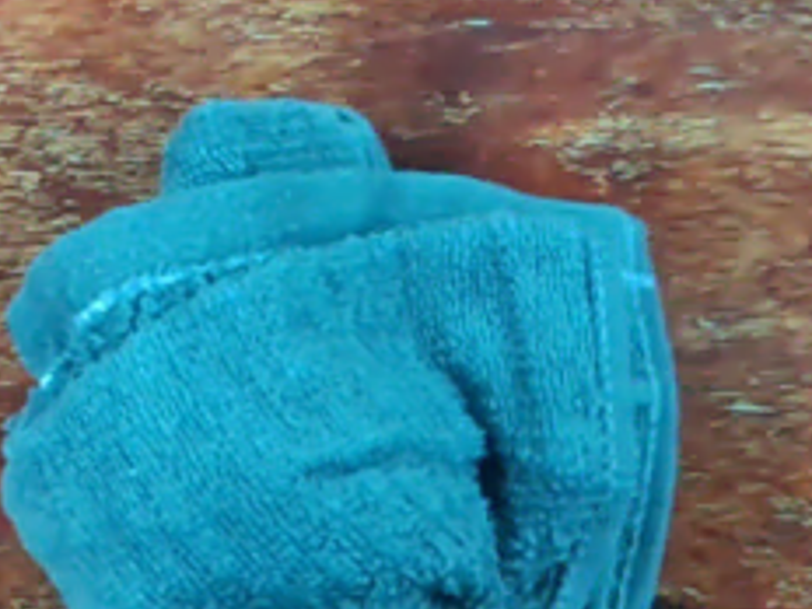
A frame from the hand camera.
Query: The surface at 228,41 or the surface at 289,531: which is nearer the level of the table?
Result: the surface at 228,41
